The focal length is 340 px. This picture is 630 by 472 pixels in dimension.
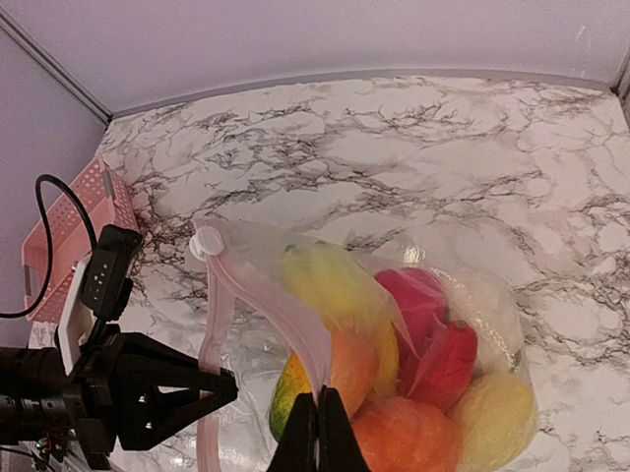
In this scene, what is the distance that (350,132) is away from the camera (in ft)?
1.600

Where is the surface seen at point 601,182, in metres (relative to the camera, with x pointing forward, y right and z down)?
(0.332, 0.395, -0.068)

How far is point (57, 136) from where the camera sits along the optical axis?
692mm

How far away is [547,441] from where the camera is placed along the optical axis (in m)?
0.253

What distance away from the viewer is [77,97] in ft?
2.363

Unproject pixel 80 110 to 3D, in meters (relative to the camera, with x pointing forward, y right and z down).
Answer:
(0.746, -0.624, -0.337)

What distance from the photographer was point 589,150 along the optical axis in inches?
13.89

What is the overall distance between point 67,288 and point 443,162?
2.068ft

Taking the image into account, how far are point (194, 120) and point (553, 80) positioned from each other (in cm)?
66.1

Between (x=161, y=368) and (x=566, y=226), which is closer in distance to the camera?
(x=161, y=368)

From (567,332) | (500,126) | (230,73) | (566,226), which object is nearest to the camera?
(567,332)

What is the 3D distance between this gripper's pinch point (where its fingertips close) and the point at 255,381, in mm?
318

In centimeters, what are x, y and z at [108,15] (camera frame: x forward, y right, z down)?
(49.2, -39.1, -42.9)

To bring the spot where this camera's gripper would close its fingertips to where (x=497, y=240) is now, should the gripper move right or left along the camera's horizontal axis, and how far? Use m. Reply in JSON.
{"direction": "right", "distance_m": 0.223}

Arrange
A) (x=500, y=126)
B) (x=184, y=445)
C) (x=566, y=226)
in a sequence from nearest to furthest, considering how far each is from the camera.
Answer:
(x=566, y=226) < (x=184, y=445) < (x=500, y=126)

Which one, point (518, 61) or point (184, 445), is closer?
point (184, 445)

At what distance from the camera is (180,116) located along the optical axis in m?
0.650

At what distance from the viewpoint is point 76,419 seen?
0.136m

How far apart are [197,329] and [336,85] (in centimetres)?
44.5

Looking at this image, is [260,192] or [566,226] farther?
[260,192]

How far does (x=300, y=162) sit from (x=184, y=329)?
295 mm

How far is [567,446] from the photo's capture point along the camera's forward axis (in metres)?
0.241

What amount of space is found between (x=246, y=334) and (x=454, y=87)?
0.469 meters

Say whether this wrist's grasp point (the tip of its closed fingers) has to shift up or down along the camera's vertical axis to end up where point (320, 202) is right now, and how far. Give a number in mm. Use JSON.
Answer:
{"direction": "up", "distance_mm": 93}

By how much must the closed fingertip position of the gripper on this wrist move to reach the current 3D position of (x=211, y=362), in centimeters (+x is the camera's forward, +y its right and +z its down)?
(11.2, -6.5, 3.3)

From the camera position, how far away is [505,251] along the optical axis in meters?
0.352

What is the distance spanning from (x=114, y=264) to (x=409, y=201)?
34.8 cm
